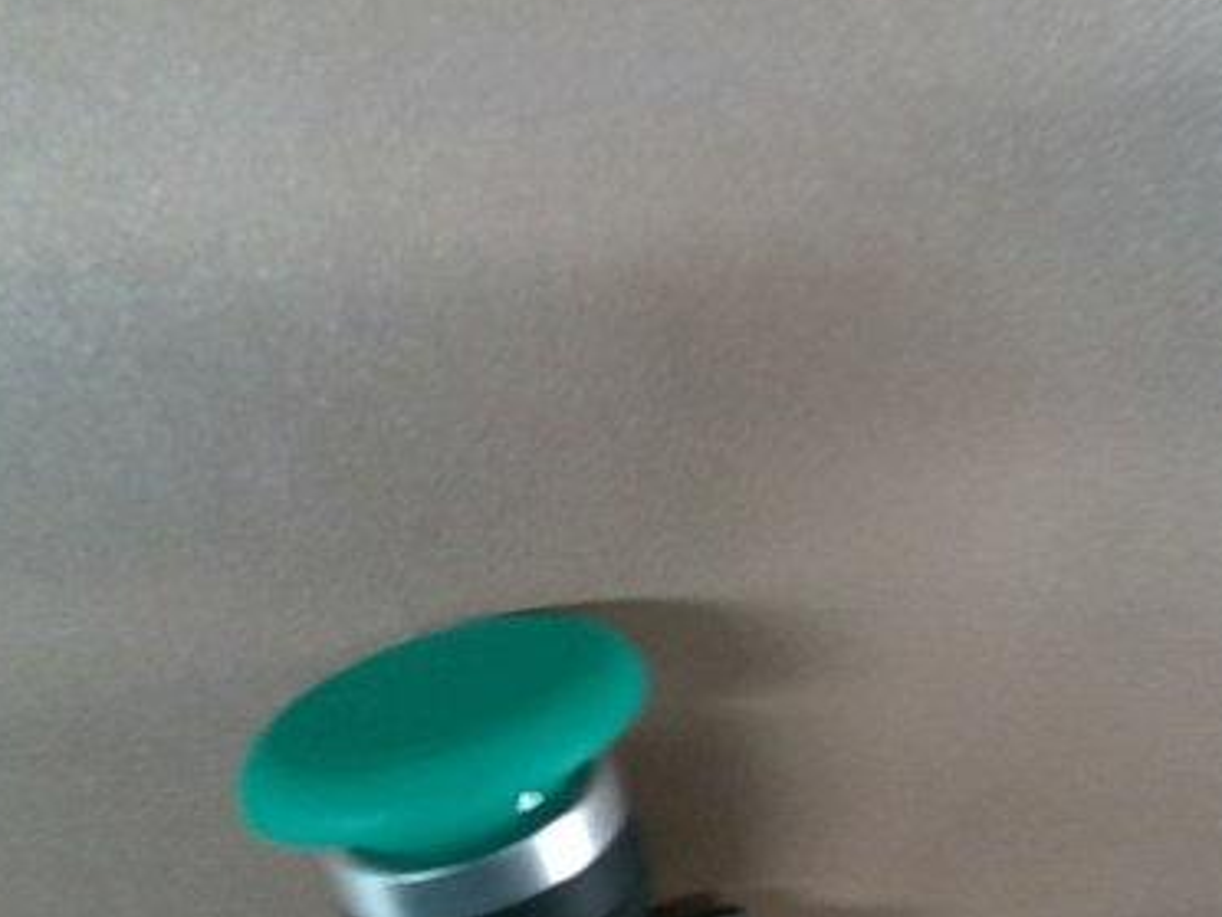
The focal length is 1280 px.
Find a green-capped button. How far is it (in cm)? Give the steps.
Pixel: (425, 754)
Endpoints: (254, 828), (638, 664)
Size in pixels = √((638 - 254)² + (828 - 664)²) = 418 px
Actual size ≈ 3.8 cm
Distance = focal length · actual size / size in pixels = 1280 · 3.8 / 418 = 11.6 cm
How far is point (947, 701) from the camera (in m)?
0.131
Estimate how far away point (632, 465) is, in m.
0.127
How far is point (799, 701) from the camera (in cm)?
13.3
